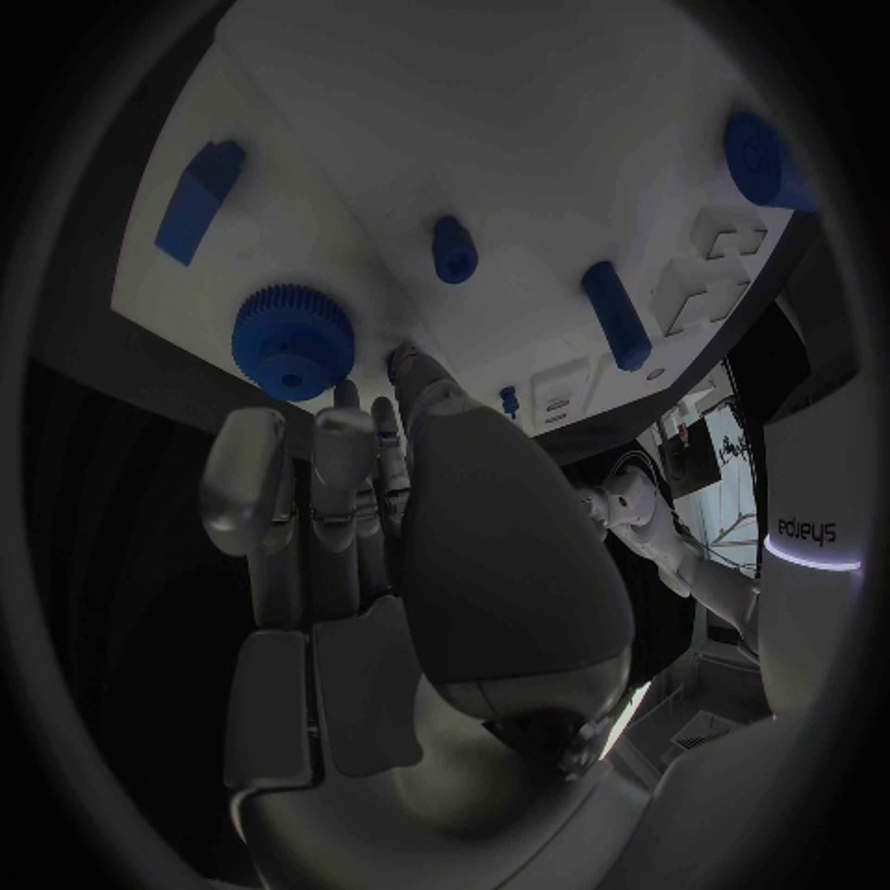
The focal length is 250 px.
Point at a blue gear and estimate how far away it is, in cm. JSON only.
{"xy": [290, 336], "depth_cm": 9.2}
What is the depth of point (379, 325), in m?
0.120
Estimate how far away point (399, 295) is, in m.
0.107
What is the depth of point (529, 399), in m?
0.233
